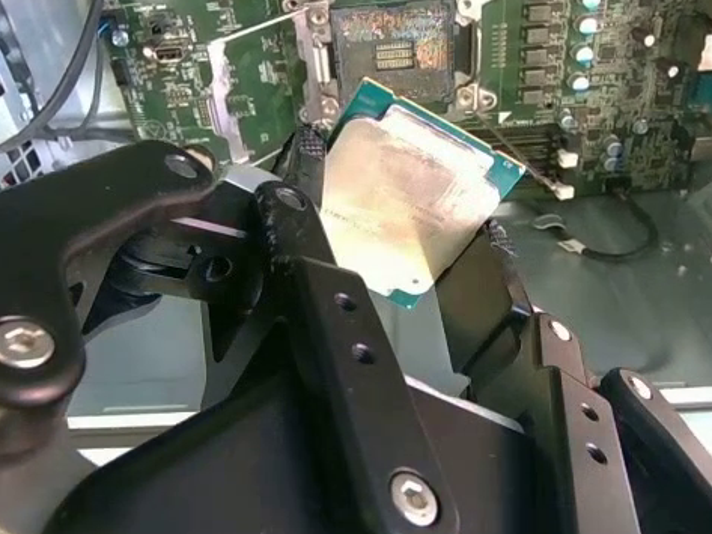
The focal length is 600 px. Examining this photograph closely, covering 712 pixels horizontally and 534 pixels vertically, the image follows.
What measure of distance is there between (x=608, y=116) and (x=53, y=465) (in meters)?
0.314

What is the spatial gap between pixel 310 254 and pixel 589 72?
0.252m

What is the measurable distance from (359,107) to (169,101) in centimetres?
21.1

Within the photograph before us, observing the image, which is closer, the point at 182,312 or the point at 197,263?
the point at 197,263

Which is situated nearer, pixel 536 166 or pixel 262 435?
pixel 262 435

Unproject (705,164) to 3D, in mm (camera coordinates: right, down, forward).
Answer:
(182, -53, 307)

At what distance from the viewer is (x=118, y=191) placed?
8.8cm

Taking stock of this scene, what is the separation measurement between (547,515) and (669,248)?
0.260 meters

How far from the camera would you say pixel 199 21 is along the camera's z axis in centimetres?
28.4

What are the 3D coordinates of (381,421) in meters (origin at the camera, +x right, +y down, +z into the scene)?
(0.003, 0.018, 0.069)

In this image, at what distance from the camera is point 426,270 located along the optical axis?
6.10 inches

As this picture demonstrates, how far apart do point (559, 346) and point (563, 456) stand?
0.115 ft

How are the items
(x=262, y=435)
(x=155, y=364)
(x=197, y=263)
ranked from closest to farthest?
1. (x=262, y=435)
2. (x=197, y=263)
3. (x=155, y=364)

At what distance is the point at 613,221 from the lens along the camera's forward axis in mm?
321

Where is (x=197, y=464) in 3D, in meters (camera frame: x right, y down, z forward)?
(-0.016, 0.020, 0.062)

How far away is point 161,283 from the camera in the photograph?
0.332ft

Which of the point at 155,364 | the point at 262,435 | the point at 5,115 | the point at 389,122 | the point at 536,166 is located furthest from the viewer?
the point at 536,166

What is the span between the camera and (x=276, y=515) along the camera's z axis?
0.062 meters

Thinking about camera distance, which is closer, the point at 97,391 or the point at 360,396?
the point at 360,396

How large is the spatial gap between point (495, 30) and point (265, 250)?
23.0 cm

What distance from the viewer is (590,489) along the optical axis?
78mm

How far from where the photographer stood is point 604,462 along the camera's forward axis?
0.281ft

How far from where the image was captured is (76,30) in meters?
0.299
